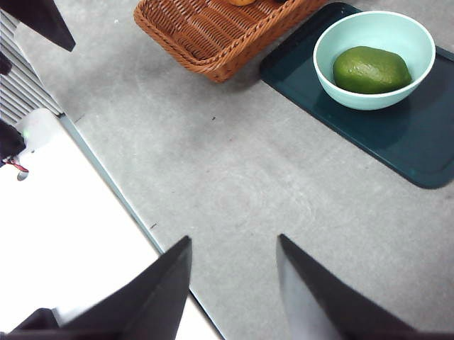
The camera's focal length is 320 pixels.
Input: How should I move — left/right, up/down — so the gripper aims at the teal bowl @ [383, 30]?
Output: 0.172 m to the right, 0.088 m up
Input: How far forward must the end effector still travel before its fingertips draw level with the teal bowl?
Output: 0.296 m
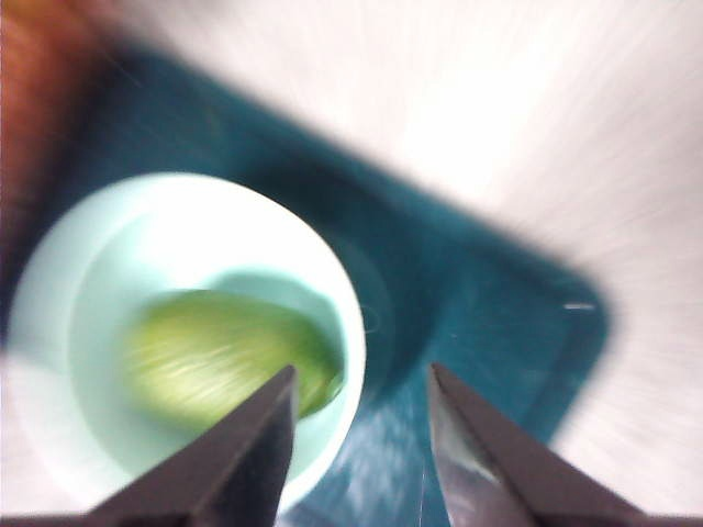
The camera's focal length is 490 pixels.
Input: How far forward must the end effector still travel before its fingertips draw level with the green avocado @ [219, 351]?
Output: 0.047 m
